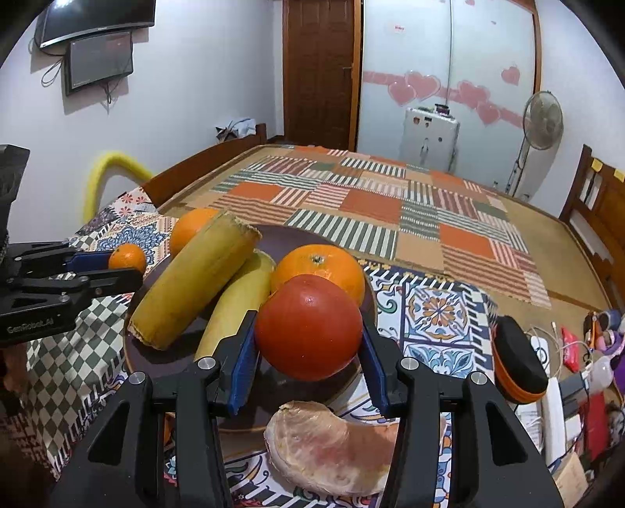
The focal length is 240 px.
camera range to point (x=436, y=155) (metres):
1.33
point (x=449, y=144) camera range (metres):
1.24
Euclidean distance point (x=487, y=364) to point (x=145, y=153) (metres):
1.66
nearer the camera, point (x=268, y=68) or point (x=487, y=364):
point (x=487, y=364)
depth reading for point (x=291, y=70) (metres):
2.08
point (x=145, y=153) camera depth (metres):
1.13
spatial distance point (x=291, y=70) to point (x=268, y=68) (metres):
0.26
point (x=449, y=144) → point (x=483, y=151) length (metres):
0.55
